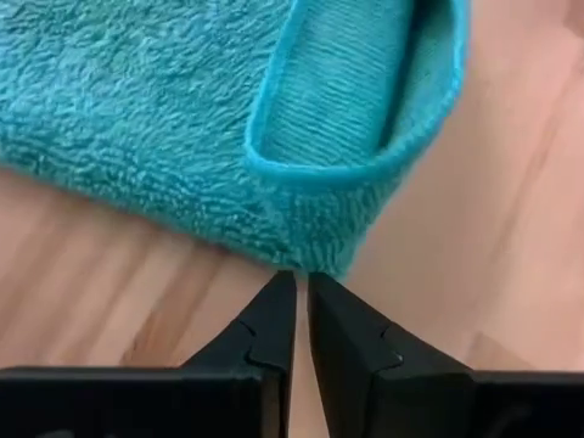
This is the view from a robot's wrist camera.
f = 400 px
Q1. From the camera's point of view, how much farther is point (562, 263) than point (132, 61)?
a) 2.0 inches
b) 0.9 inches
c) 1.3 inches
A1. c

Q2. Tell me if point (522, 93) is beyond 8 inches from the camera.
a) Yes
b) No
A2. b

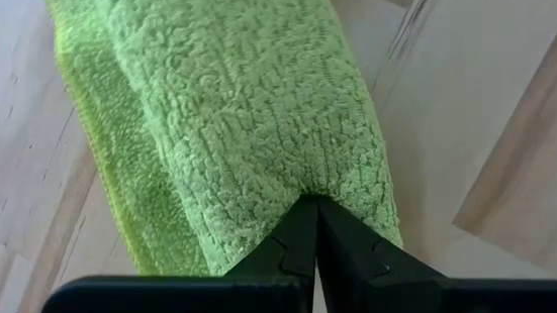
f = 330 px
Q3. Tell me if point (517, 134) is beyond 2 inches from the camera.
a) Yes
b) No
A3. a

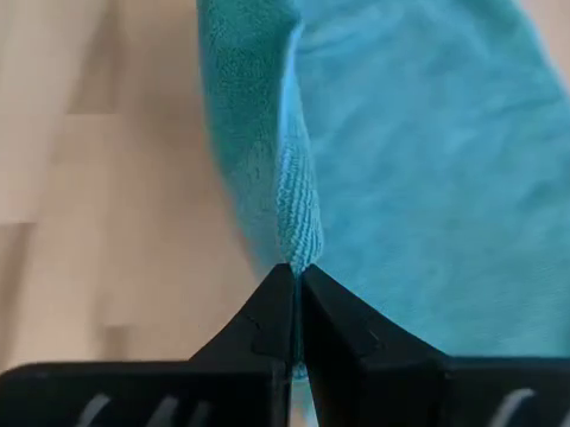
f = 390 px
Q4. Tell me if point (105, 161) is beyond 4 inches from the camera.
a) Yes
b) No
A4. a

